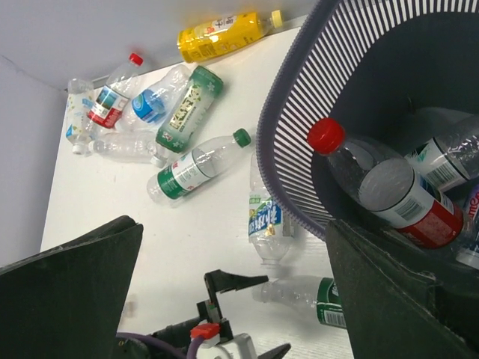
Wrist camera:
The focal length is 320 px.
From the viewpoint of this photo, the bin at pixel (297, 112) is 28.3 cm away.
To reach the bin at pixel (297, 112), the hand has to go right.
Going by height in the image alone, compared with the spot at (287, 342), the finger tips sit higher.
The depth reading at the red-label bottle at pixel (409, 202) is 30.9 cm.
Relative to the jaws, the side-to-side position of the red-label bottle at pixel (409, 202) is 16.7 cm right.
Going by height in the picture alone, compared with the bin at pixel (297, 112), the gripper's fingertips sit lower.
